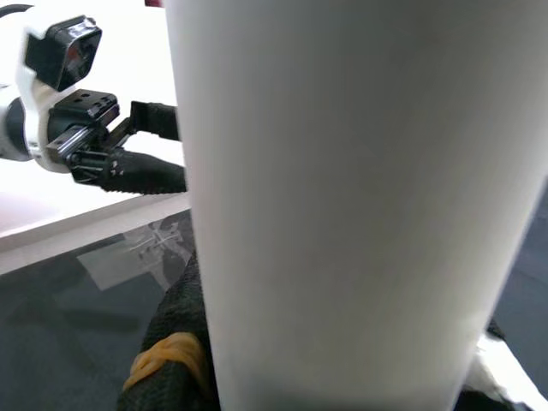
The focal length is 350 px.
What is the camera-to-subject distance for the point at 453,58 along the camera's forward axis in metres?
0.039

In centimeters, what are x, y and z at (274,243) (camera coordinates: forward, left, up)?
(5.0, 0.0, -0.6)

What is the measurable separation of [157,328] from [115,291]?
28.8cm

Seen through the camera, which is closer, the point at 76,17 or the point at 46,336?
the point at 76,17

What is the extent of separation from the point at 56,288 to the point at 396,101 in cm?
36.0

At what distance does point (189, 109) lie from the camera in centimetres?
4.9

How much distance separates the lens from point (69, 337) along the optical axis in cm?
27.6

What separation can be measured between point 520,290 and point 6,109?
1.608 feet

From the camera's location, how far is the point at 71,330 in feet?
0.924

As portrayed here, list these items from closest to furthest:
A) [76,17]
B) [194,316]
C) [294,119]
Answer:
[294,119] < [194,316] < [76,17]

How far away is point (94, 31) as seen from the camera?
0.199 m

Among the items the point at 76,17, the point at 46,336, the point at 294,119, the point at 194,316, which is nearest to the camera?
the point at 294,119

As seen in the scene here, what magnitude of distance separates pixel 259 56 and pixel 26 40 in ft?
0.680

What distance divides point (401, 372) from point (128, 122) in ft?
0.828

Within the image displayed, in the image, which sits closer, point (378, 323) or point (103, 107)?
point (378, 323)

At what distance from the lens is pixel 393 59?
39 millimetres

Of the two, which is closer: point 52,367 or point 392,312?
point 392,312

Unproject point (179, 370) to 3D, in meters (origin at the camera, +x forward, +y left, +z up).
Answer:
(0.063, 0.018, -0.031)

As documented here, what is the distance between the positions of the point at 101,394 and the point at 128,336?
0.047 metres

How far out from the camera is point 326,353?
0.056m

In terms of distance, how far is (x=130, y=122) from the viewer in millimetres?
257

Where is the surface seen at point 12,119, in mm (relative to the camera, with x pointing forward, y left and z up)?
(222, 169, 51)

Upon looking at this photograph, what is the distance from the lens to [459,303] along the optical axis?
0.176 ft
